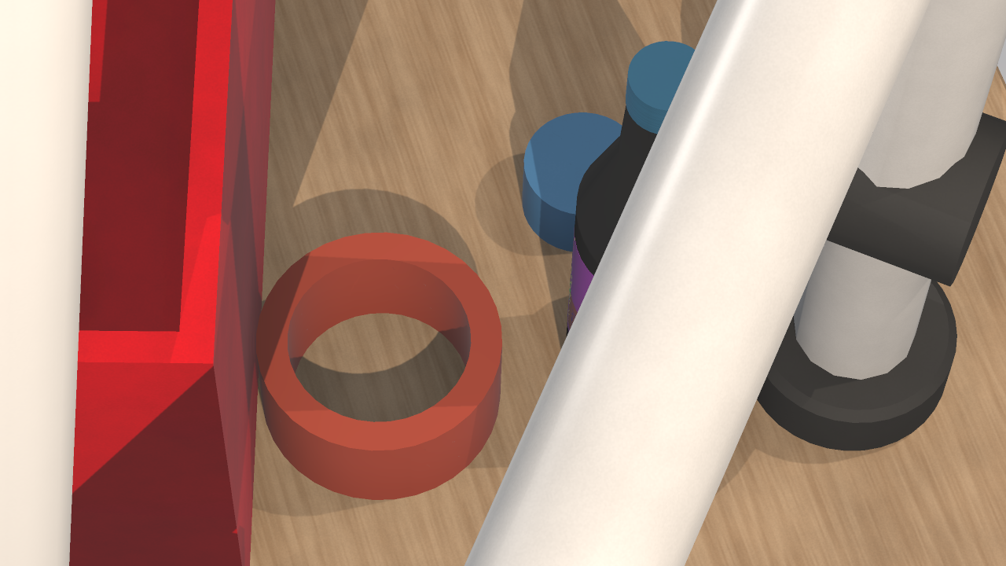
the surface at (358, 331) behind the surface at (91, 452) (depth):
0.6 ft
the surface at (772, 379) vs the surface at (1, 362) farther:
The surface at (772, 379)
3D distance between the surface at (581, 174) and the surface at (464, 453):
0.4 ft
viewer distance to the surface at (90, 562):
4.0 ft
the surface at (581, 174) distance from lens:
4.3 ft
